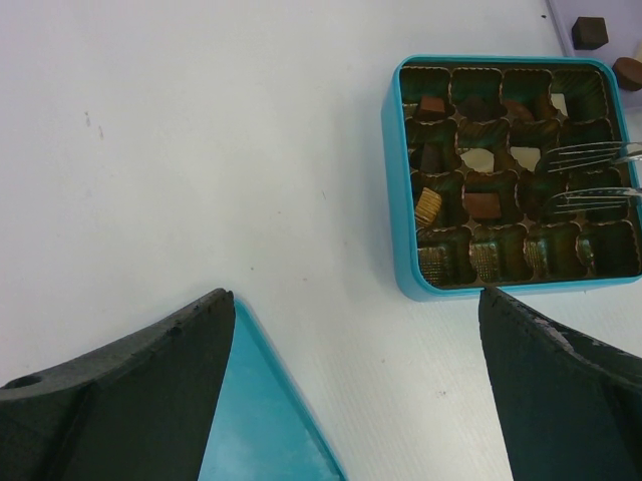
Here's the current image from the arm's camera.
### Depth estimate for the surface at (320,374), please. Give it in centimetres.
32.7 centimetres

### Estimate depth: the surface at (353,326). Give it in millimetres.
336 millimetres

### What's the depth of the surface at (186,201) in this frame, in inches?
13.9 inches

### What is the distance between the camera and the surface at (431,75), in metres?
0.330 metres

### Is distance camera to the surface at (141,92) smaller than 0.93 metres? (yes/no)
Yes

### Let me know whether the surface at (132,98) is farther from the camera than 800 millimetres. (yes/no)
No

